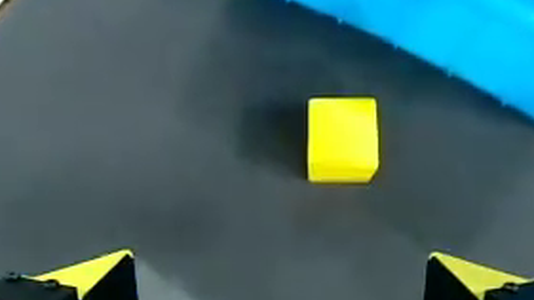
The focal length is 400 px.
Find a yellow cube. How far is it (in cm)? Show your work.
Pixel: (343, 124)
Opposite edges: (308, 141), (377, 141)
Size in pixels = 377 - 308 = 69 px
True size ≈ 2.9 cm
Distance from the camera = focal length * true size / size in pixels = 400 * 2.9 / 69 = 16.8 cm
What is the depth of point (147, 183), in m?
0.201
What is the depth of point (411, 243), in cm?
17.8
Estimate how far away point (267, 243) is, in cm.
18.4
